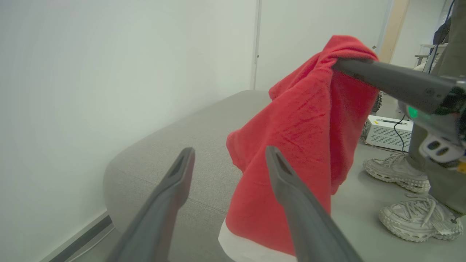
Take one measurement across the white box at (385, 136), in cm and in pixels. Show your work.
Real size ≈ 20.0 cm
Opposite edges: (383, 147), (390, 118)
Size in pixels = sqrt((390 - 383)^2 + (147 - 118)^2) = 30 px
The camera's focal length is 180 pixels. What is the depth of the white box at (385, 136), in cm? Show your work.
Depth = focal length * real size / size in pixels = 180 * 20.0 / 30 = 120.0 cm
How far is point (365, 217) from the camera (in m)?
0.717
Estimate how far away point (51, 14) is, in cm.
39.6
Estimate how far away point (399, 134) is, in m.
1.118
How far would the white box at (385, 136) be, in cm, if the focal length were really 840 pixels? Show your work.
Depth = focal length * real size / size in pixels = 840 * 20.0 / 30 = 560.0 cm
